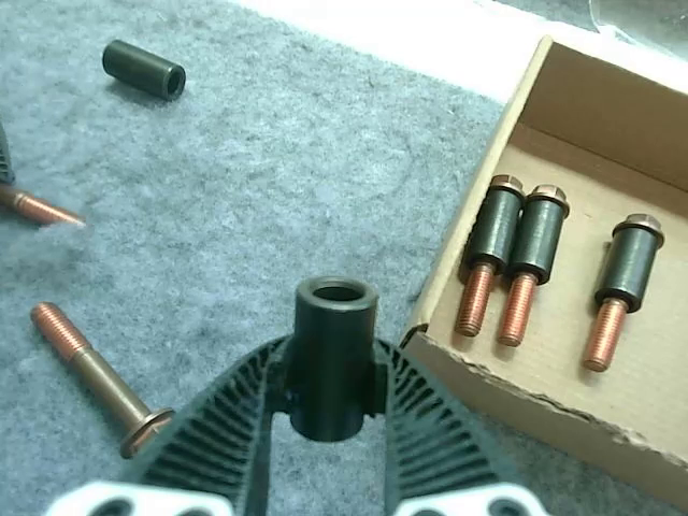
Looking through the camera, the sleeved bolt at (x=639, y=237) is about 8 inches away.
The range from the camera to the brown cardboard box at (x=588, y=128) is 9 inches.
